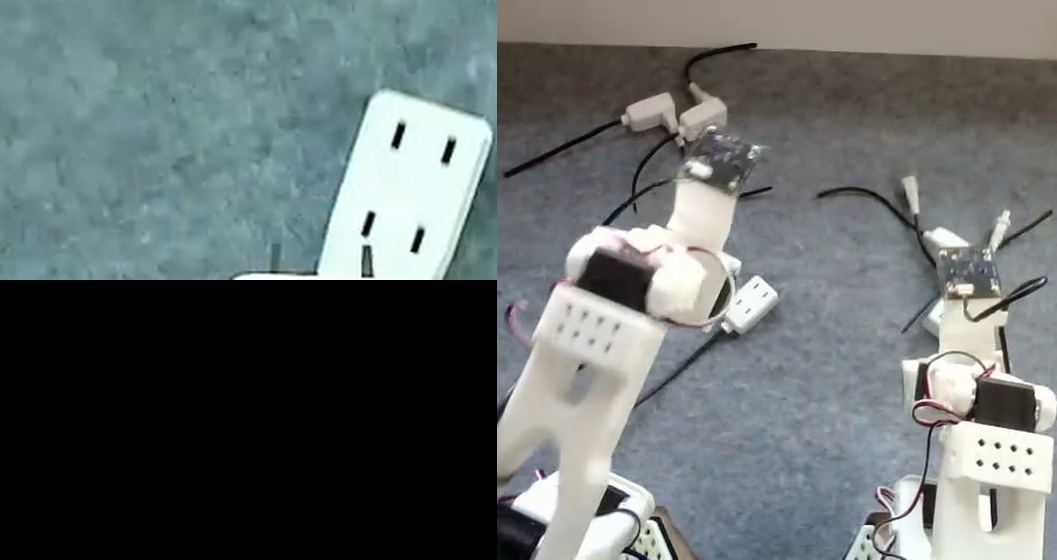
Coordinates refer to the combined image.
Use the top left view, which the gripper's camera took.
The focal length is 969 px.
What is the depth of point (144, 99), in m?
0.247
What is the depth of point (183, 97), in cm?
24.6
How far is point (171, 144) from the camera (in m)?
0.246
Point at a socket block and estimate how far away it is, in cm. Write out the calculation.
Location: (416, 167)
Edge pixels: (343, 180), (463, 222)
Span in the image = √((463 − 343)² + (222 − 180)²) = 127 px
Real span ≈ 2.9 cm
Distance from the camera = focal length × real span ÷ span in the image = 969 × 2.9 ÷ 127 = 22.1 cm
